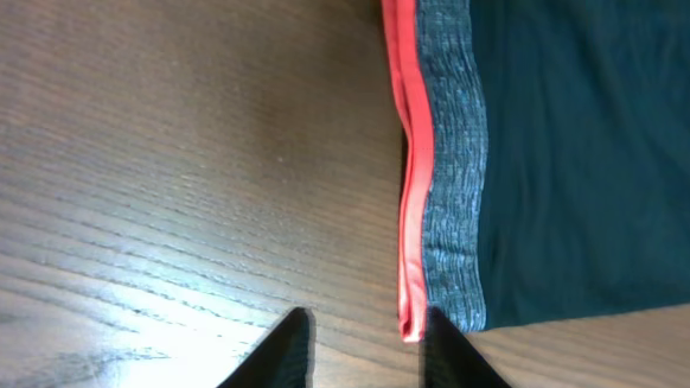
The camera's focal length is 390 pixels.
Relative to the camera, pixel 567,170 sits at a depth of 23.9 cm.
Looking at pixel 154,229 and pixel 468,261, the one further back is pixel 468,261.
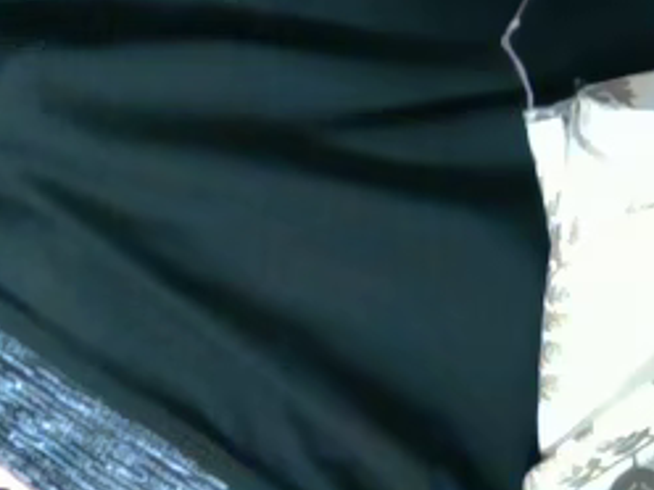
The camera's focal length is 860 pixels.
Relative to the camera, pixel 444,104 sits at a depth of 24.1 cm.
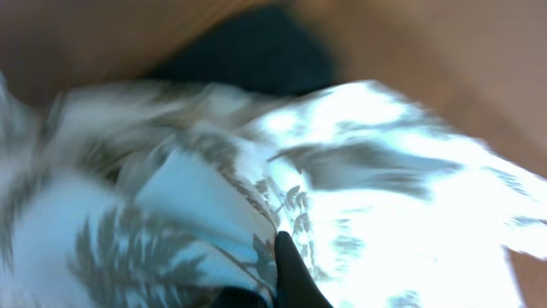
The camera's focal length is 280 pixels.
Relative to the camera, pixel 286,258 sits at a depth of 7.4 cm.
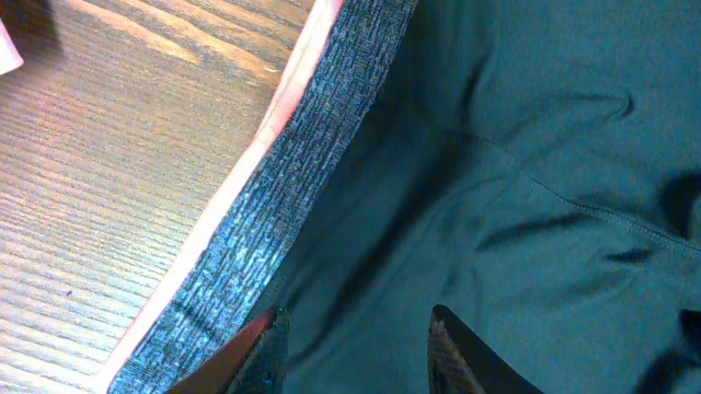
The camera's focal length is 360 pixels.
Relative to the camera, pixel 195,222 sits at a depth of 18.4 cm.
